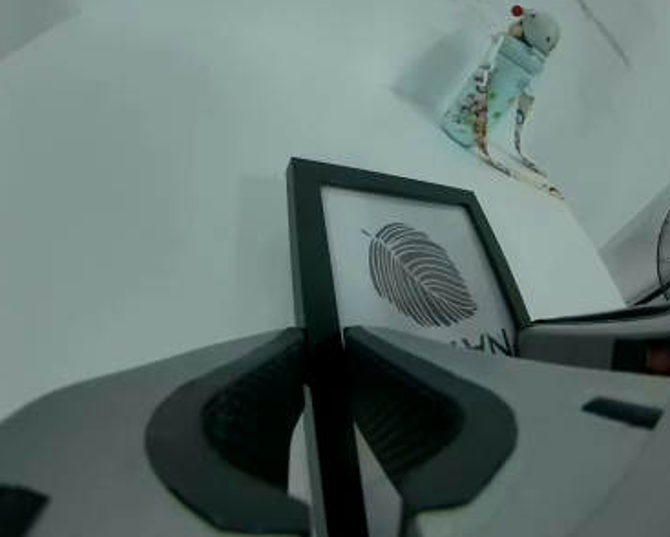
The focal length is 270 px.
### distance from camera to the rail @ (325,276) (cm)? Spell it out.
thirteen centimetres

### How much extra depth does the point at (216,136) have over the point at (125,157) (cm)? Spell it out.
four centimetres

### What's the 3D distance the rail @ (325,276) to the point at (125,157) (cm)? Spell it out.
seventeen centimetres

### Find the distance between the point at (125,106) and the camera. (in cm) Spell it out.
eighteen centimetres

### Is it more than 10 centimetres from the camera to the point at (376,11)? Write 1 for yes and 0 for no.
1

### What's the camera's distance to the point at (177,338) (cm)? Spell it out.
thirteen centimetres

